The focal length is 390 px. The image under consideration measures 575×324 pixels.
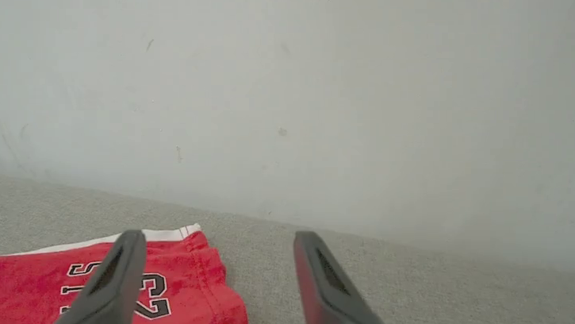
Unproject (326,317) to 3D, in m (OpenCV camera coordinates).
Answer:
(0.008, 0.033, 0.083)

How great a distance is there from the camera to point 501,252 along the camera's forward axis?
45.1 cm

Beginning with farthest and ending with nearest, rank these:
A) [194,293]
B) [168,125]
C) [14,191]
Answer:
[168,125]
[14,191]
[194,293]

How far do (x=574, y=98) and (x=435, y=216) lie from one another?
0.519 feet

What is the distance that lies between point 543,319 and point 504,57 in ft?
0.689

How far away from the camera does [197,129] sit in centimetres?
43.6

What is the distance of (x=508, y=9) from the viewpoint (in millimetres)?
348

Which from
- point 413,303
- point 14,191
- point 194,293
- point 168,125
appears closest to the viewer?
point 194,293

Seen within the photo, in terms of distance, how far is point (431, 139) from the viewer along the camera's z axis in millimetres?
406

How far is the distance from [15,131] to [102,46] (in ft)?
0.647

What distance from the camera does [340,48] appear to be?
0.378 metres

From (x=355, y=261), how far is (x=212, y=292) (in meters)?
0.135

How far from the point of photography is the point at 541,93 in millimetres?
373

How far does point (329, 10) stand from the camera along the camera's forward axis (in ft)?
1.196

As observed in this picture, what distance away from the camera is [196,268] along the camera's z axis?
0.261 metres

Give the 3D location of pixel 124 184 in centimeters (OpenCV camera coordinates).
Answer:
(-21.5, 2.9, 48.9)

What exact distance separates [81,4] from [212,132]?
191 millimetres

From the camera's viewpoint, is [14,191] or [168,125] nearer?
[14,191]

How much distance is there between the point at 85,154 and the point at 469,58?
17.15 inches

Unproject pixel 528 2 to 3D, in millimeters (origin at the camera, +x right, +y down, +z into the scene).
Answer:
(187, -124, 344)

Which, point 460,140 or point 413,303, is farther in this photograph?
point 460,140

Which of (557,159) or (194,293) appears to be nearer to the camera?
(194,293)

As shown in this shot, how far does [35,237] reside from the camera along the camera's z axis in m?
0.289
